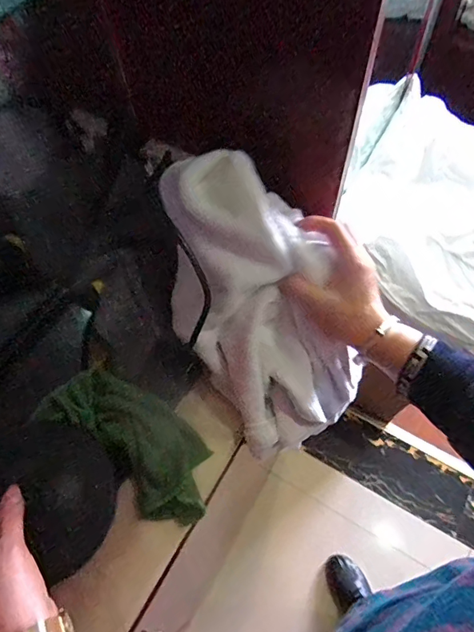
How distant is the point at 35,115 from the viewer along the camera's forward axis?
1.620 feet

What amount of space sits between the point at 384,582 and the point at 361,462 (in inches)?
11.59

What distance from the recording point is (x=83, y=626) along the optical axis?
0.40 meters

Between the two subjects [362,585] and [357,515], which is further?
[357,515]

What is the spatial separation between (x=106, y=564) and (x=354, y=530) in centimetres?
91.9

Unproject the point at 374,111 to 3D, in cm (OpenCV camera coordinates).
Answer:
(32.2, -47.9, 102.7)

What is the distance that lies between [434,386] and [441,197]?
0.75 m

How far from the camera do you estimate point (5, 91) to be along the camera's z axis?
47.9 cm

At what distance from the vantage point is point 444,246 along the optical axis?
37.70 inches

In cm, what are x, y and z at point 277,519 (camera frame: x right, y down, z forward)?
(11.2, 55.6, 120.1)

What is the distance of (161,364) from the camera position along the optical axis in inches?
19.15

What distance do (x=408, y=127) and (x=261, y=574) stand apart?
1169 mm

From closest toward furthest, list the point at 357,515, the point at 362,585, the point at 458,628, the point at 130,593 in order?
the point at 458,628, the point at 130,593, the point at 362,585, the point at 357,515

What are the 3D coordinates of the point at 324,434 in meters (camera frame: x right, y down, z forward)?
(0.257, 0.345, 1.284)

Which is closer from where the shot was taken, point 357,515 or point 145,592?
point 145,592

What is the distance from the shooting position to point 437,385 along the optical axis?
388mm

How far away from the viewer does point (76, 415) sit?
0.45m

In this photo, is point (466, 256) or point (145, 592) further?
point (466, 256)

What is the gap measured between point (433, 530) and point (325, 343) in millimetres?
970

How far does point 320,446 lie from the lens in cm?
126.8

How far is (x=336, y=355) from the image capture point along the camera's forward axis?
1.475 ft

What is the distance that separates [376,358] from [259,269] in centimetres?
14.1

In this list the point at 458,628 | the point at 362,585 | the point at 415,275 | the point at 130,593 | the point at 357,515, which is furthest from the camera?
the point at 357,515
